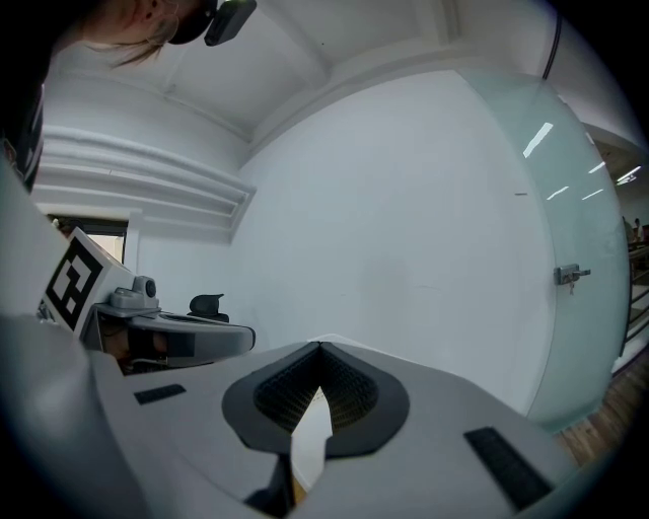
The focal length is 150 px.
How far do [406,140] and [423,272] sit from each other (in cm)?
74.1

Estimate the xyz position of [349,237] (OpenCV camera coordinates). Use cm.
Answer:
(14.5, -15.8, 84.7)

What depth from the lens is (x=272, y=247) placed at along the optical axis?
1164 mm

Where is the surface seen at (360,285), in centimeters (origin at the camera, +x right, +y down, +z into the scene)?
(19.9, 10.5, 81.3)

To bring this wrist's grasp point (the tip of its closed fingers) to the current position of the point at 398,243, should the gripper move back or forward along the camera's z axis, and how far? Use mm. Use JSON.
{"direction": "forward", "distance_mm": 610}

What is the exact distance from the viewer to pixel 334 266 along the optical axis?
2.934 feet

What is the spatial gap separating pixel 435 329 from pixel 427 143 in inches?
38.34

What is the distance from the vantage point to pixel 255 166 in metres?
1.346

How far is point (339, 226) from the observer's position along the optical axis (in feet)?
2.886

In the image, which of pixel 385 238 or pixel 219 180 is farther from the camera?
pixel 219 180

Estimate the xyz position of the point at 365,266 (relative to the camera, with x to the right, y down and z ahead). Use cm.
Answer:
(22.3, 0.1, 80.1)

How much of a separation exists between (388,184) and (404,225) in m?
0.240

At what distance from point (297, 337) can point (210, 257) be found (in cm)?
116.2

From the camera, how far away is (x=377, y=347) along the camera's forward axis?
751mm

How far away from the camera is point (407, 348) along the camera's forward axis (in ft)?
2.205

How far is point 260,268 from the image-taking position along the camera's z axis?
1.241 meters

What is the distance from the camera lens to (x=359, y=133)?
801 millimetres

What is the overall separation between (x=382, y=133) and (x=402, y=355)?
1.271m

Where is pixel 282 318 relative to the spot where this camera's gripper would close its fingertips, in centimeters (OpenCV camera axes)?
(-30.3, 34.6, 100.0)

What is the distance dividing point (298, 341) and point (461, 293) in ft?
3.359

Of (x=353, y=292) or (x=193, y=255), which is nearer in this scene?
(x=353, y=292)

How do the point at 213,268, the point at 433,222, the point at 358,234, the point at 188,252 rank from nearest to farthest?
the point at 433,222, the point at 358,234, the point at 188,252, the point at 213,268

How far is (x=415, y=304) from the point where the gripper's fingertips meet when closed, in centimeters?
73.4

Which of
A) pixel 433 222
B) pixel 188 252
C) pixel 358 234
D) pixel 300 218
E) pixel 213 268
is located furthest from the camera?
pixel 213 268

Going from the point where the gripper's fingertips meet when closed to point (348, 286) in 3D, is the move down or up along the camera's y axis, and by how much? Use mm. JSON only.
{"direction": "down", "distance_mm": 62}

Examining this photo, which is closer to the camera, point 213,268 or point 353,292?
point 353,292

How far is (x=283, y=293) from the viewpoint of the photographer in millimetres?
1099
